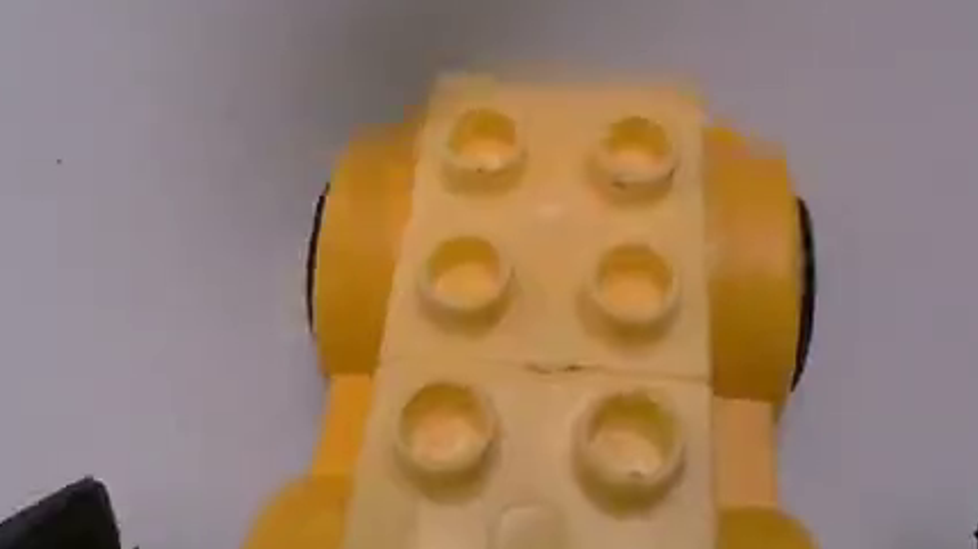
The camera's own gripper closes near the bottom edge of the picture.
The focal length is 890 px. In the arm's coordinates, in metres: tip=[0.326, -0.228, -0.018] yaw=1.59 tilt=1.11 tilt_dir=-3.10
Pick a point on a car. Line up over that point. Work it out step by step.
Car: pixel (527, 447)
Going straight down, the gripper lands at: (555, 527)
Gap right in the image ≈ -0.002 m
Gap up in the image ≈ 0.001 m
Image right, in the arm's axes = (cos(yaw), sin(yaw)) = (cos(1.59), sin(1.59)) = (-0.019, 1.000)
Image up, in the arm's axes = (-sin(yaw), cos(yaw)) = (-1.000, -0.019)
Move = gap right * image right + gap up * image up = -0.002 * (-0.019, 1.000) + 0.001 * (-1.000, -0.019) = (-0.001, -0.002) m
Target = tip + move = (0.326, -0.228) + (-0.001, -0.002) = (0.325, -0.230) m
Distance to move = sqrt((-0.001)^2 + (-0.002)^2) = 0.002 m
Lined up before the move (within 0.02 m)? 0.002 < 0.02, so yes
